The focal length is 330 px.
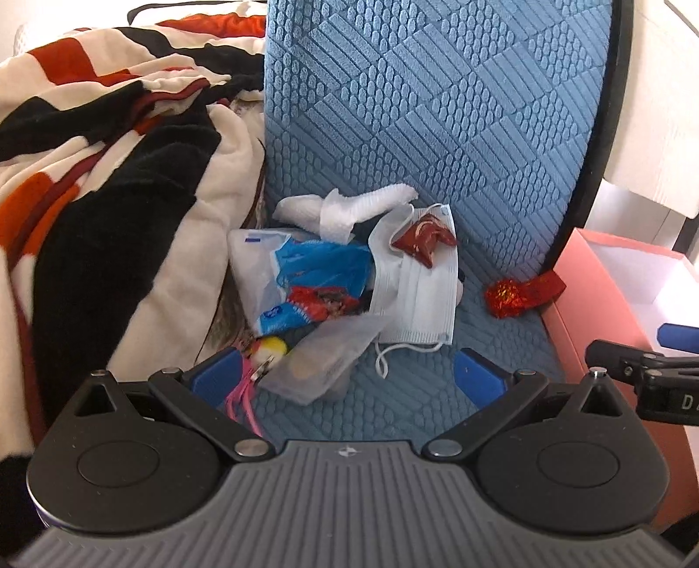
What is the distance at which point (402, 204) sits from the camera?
0.33 metres

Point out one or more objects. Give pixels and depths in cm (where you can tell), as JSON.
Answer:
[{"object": "blue quilted chair seat", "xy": [393, 402], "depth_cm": 27.5}, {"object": "striped fleece blanket", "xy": [109, 197], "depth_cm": 17.3}, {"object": "translucent grey pouch", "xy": [319, 361], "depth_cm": 27.3}, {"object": "thin pink strings", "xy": [243, 400]}, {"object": "yellow ball", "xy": [273, 348], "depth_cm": 28.4}]

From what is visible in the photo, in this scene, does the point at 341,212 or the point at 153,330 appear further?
the point at 341,212

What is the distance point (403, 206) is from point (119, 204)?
0.861ft

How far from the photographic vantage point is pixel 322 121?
11.75 inches

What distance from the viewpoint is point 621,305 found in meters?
0.23

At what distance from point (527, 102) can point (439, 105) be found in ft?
0.31

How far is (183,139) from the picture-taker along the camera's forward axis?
249 millimetres

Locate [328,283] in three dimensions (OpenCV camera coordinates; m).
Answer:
(-0.021, 0.008, 0.318)

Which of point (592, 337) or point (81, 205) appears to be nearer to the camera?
point (81, 205)

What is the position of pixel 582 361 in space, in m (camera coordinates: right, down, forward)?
(0.250, 0.094, 0.281)

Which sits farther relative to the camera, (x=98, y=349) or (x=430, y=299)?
(x=430, y=299)

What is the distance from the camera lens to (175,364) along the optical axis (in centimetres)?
19.3

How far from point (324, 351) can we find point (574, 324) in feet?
0.91

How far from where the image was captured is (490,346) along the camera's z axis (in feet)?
1.07

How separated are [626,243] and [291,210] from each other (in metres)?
0.43

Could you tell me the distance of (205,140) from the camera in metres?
0.26

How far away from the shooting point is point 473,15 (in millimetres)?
220
